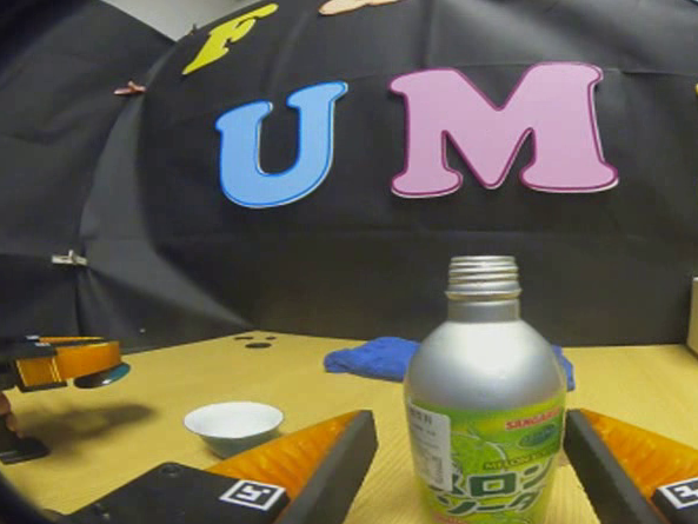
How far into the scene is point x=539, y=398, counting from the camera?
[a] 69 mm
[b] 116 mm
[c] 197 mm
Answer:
[b] 116 mm
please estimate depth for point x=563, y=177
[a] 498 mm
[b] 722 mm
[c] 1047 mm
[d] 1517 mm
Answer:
[a] 498 mm
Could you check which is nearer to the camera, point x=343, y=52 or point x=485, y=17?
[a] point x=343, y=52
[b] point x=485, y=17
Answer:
[b] point x=485, y=17
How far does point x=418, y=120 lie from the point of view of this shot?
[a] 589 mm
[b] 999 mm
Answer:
[a] 589 mm
